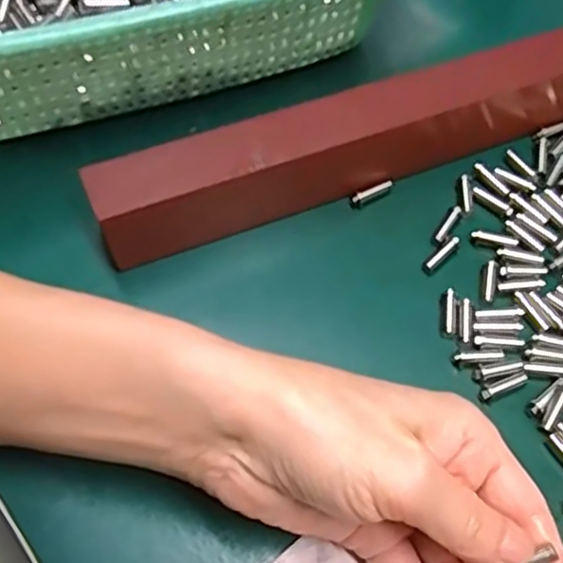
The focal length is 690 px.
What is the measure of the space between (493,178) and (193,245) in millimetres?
142

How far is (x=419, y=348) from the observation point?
0.283m

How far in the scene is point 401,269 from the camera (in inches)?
11.84

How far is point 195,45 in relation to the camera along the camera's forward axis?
1.010 feet

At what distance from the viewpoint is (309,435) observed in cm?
18.8

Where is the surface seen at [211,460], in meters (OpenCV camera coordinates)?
(-0.021, 0.055, 0.207)

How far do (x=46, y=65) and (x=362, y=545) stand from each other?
21.8 centimetres

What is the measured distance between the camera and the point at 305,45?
338mm

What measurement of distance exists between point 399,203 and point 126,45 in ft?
0.431

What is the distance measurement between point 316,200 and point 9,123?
5.26 inches

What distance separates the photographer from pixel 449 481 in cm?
18.8

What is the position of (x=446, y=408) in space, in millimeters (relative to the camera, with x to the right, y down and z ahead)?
(52, 40, 207)

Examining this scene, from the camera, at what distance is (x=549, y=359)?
0.895 ft

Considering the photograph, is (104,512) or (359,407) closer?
(359,407)

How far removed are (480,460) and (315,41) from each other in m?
0.219

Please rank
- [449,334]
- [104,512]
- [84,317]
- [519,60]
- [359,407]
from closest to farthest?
[359,407] → [84,317] → [104,512] → [449,334] → [519,60]

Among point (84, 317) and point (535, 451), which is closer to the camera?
point (84, 317)

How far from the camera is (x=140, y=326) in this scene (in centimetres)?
21.5

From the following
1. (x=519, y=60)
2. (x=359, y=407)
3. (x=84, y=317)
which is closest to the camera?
(x=359, y=407)

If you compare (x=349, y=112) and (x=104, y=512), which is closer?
(x=104, y=512)

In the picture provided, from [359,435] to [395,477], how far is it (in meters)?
0.015

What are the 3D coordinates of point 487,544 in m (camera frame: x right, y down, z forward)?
(0.062, 0.079, 0.193)

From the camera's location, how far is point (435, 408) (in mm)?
205
